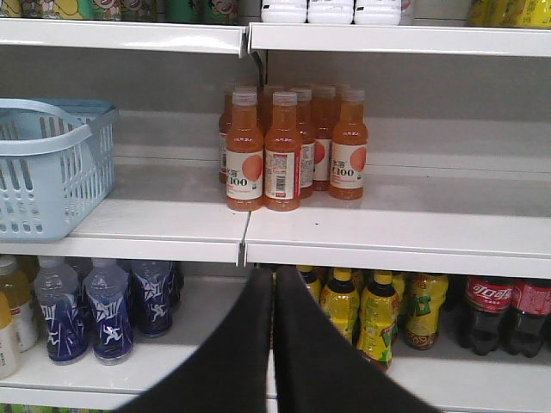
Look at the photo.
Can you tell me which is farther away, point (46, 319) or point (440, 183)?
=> point (440, 183)
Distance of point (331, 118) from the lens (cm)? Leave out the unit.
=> 79.0
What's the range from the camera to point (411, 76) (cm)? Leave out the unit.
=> 86.3
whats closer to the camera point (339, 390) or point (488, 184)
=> point (339, 390)
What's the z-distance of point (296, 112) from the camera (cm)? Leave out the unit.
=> 69.6
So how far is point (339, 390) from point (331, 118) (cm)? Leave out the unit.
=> 75.2
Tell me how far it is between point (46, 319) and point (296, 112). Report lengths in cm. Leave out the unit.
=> 56.6
